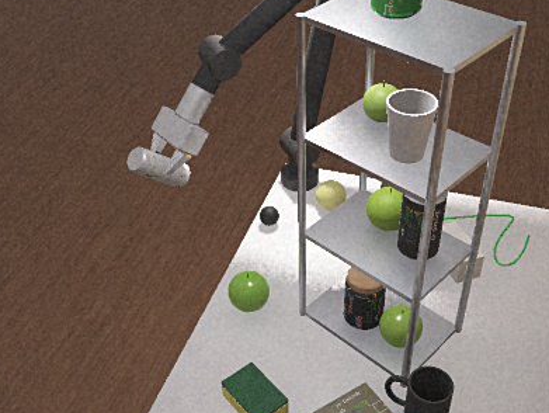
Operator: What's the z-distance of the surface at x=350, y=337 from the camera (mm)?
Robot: around 1250 mm
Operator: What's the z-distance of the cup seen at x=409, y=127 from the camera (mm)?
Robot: around 946 mm
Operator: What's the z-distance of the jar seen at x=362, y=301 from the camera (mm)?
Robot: around 1208 mm
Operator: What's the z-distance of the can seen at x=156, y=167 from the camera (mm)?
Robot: around 1385 mm
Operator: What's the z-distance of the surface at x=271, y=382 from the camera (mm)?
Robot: around 1147 mm
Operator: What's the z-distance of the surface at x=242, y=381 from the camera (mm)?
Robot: around 1150 mm
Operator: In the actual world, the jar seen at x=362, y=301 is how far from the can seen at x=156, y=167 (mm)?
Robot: around 487 mm
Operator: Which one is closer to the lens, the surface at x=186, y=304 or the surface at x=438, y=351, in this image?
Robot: the surface at x=438, y=351
